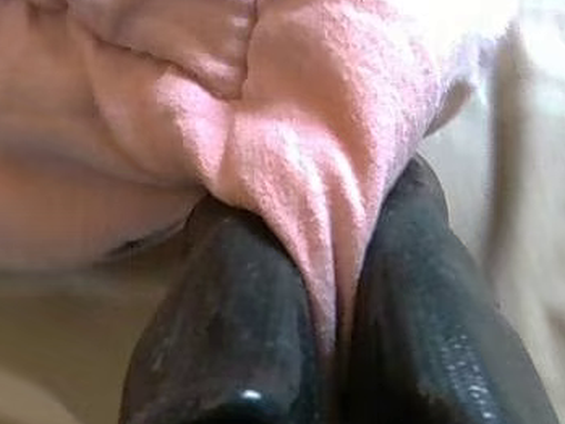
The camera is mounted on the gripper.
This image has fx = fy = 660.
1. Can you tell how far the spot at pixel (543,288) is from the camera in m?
about 0.145 m
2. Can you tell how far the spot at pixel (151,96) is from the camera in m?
about 0.083 m
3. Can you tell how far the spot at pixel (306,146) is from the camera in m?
about 0.066 m
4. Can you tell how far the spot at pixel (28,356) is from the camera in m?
about 0.152 m
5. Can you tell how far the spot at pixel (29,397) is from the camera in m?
about 0.153 m
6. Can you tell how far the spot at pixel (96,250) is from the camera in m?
about 0.115 m
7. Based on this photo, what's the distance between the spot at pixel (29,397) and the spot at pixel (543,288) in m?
about 0.124 m
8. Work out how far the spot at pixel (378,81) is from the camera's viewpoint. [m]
about 0.069 m
